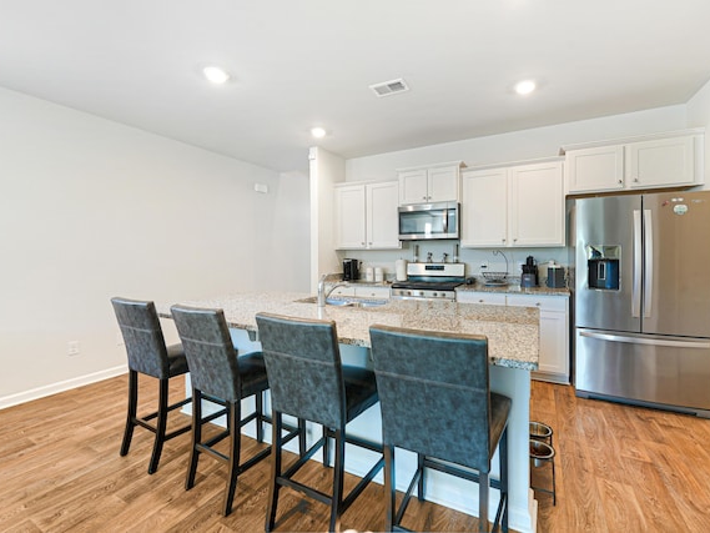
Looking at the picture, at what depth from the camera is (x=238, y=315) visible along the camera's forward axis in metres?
2.12

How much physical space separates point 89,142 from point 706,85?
5561mm

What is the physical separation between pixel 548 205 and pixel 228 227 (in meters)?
4.01

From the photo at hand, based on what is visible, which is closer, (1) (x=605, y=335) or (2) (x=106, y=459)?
(2) (x=106, y=459)

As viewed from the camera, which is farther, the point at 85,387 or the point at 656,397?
the point at 85,387

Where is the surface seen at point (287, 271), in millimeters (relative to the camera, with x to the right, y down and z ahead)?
(-1143, 88, 5989)

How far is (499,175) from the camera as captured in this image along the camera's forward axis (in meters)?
3.73

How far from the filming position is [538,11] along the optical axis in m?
1.96

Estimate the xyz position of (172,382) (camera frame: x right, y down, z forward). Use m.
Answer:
(-1.81, 1.16, 3.52)

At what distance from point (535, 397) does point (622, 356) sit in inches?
30.6

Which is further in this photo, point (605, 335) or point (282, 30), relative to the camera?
point (605, 335)

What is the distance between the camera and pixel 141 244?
395cm

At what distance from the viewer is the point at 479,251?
4160 millimetres

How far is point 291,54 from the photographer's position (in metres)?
2.42

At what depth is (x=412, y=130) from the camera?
3863 millimetres

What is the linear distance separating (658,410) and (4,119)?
5.91 m

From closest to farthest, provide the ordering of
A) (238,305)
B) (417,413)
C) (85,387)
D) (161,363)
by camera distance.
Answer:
1. (417,413)
2. (161,363)
3. (238,305)
4. (85,387)

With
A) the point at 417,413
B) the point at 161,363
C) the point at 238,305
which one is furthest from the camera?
the point at 238,305

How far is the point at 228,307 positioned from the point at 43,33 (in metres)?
2.05

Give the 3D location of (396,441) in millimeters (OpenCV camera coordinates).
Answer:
(161, 674, 1335)

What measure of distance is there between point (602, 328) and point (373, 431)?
2.27m

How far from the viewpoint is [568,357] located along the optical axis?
324 centimetres

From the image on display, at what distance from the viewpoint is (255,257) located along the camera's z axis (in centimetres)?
534
